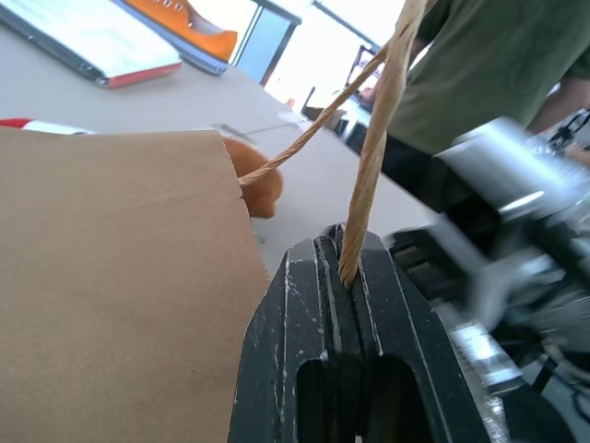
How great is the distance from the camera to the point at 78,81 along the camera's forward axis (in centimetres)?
36.9

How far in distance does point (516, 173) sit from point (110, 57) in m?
0.42

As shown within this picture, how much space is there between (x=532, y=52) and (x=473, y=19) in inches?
6.30

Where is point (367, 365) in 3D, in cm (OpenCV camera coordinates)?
(1.1, 2.3, 5.8)

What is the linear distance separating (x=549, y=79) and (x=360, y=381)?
1086 mm

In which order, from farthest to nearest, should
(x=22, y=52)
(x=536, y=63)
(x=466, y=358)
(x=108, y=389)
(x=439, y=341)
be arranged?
(x=536, y=63), (x=22, y=52), (x=466, y=358), (x=108, y=389), (x=439, y=341)

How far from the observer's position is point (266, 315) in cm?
6.5

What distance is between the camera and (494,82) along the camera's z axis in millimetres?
891

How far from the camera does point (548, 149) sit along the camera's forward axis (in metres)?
0.13

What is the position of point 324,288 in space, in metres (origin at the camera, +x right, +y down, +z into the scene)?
(0.005, 0.013, 0.069)

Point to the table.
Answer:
(313, 203)

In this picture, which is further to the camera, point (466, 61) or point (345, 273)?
point (466, 61)

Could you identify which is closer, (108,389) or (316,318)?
(316,318)

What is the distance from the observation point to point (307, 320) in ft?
0.20

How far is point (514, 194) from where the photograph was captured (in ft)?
0.42

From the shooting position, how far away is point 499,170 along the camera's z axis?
0.440 ft

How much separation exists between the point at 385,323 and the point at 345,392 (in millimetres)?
13

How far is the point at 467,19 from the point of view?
89.1 cm
